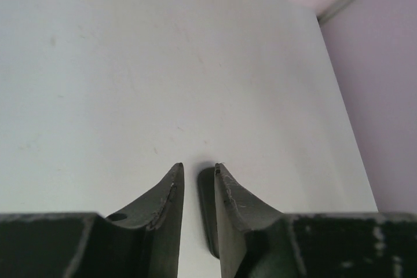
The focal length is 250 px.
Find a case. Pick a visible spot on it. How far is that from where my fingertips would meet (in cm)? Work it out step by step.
Where the fingertips would meet: pixel (198, 170), depth: about 14.9 cm
Case: pixel (206, 203), depth: about 44.1 cm
Forward = object depth - fingertip depth = 44.1 - 14.9 = 29.2 cm
Right of the fingertips: about 1.0 cm
Down from the fingertips: about 9.4 cm
Distance = sqrt(forward^2 + right^2 + down^2) = sqrt(29.2^2 + 1.0^2 + 9.4^2) = 30.7 cm
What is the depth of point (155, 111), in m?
0.469
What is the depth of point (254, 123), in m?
0.579
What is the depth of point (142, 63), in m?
0.486
